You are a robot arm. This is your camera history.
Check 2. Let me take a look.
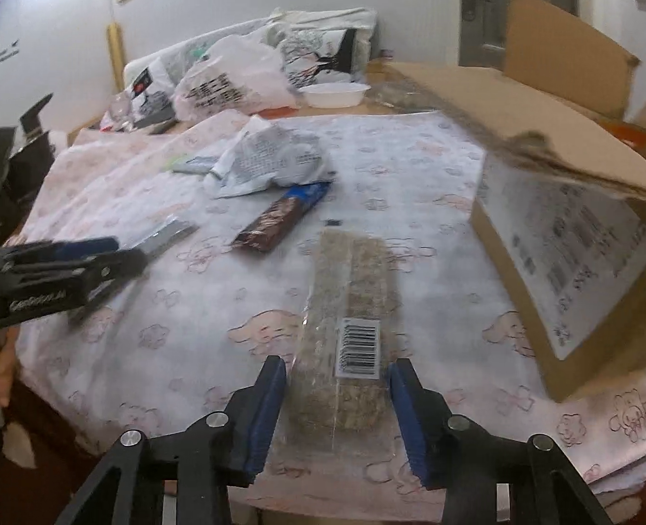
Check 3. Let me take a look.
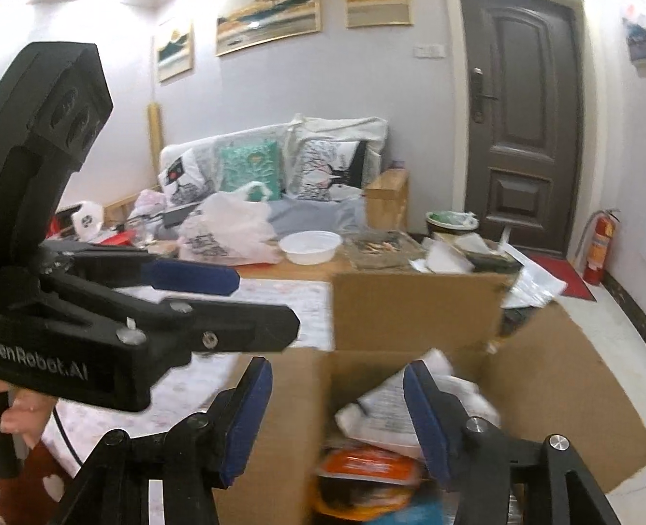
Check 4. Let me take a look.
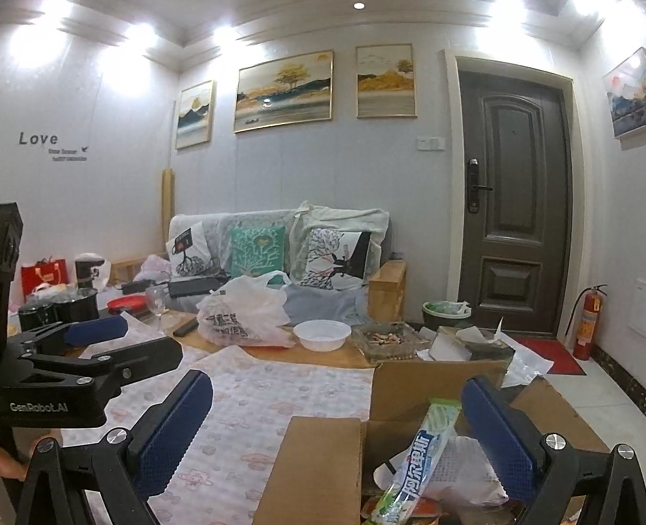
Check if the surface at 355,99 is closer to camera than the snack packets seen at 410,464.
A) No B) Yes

A

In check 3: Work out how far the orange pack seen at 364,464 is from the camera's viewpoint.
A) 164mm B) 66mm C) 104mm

A

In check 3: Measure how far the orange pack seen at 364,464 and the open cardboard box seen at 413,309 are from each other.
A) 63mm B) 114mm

B

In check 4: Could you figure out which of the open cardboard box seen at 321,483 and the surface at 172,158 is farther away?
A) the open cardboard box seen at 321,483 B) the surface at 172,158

B

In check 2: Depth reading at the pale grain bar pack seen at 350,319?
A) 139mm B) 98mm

A

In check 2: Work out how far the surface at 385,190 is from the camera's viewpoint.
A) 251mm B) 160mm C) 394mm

A

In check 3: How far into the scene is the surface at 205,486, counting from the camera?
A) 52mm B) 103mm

A

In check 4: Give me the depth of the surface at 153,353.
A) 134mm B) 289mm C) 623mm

A

